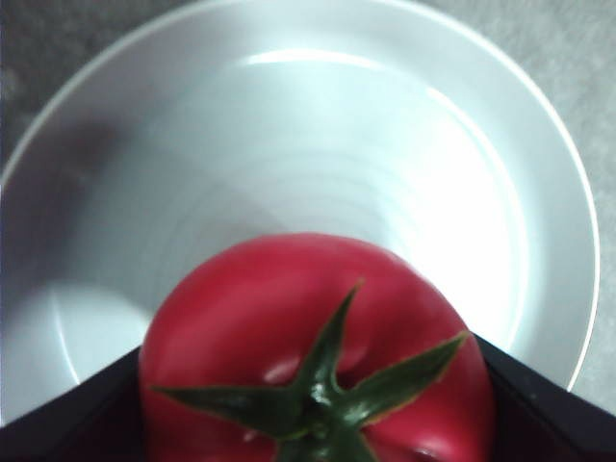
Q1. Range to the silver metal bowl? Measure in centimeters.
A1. Maybe 12.7 cm.

